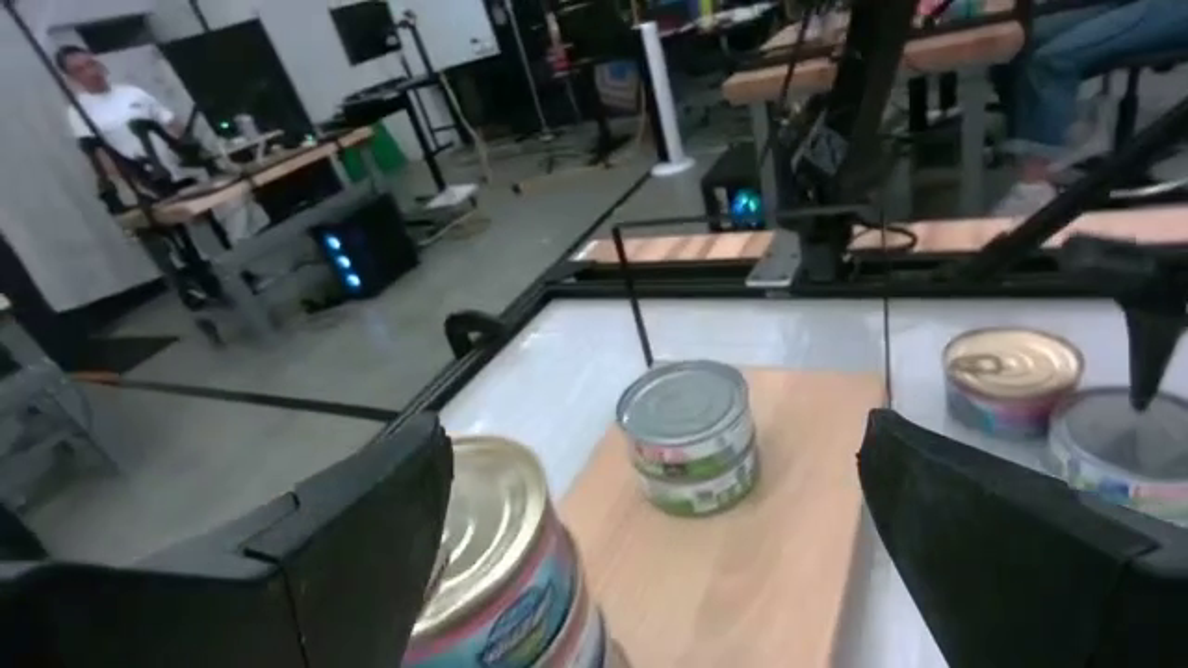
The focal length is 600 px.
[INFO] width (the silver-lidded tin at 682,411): 0.080 m
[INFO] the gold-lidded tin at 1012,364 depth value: 0.449 m
